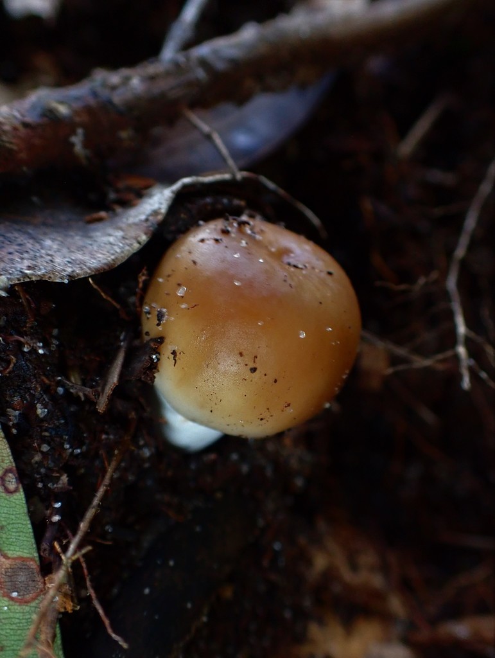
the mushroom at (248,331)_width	2.3 cm
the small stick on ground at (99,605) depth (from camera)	8.2 cm
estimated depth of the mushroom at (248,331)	7.9 cm
